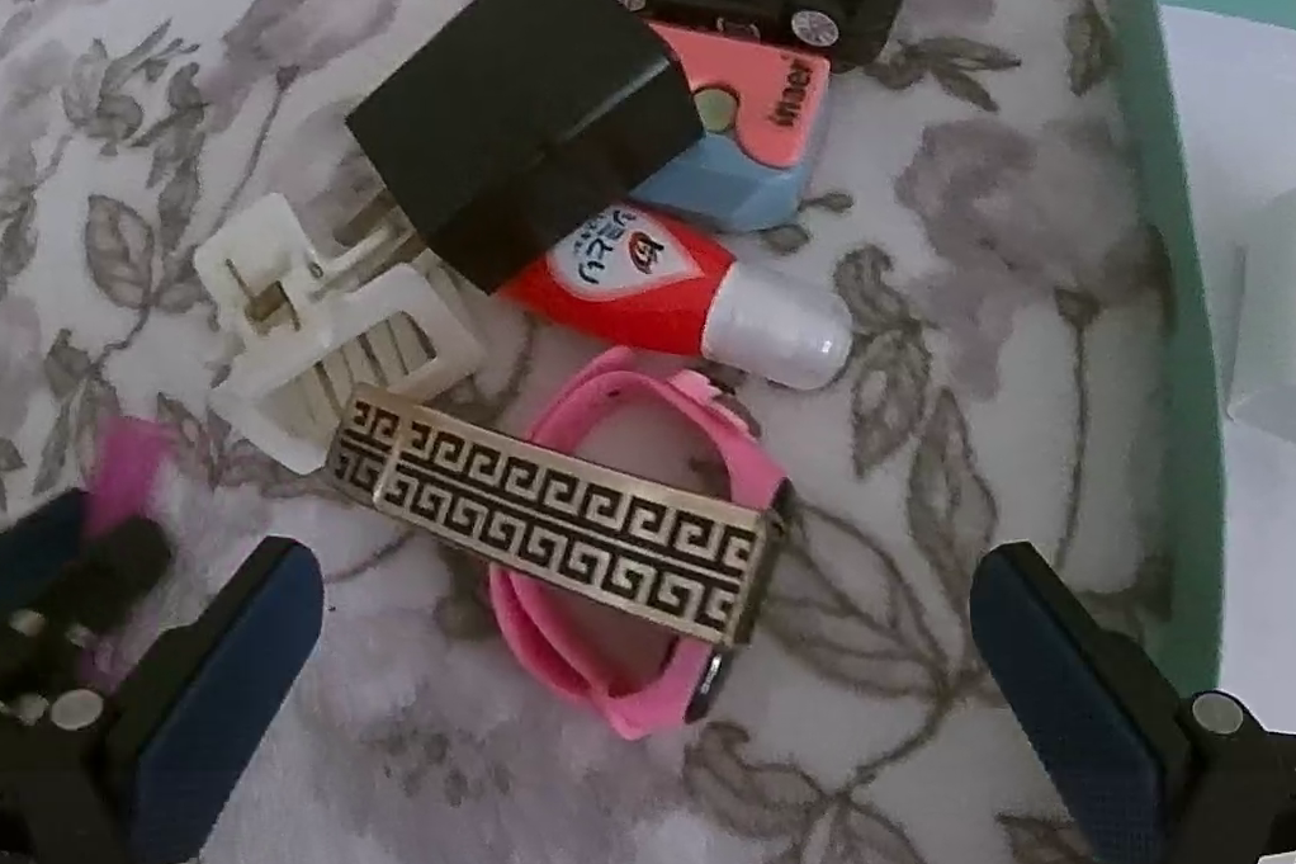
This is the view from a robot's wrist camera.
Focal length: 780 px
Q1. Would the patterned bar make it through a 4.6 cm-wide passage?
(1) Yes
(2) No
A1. 1

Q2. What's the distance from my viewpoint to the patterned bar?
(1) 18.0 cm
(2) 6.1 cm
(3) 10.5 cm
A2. 3

